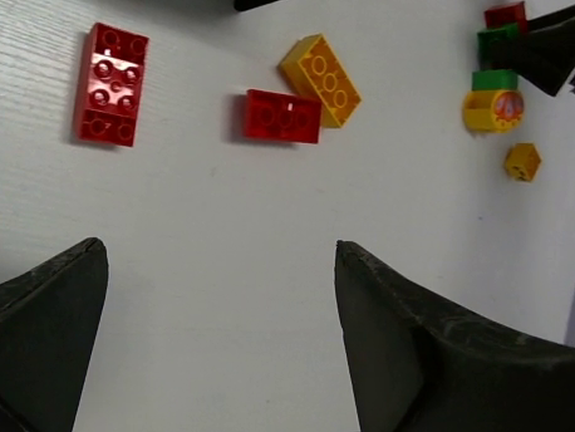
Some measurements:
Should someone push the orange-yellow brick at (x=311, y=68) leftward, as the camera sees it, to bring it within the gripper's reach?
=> yes
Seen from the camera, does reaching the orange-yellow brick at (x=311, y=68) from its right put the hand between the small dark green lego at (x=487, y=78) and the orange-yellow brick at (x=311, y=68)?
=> yes
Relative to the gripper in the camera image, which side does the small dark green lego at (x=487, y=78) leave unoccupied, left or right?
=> left
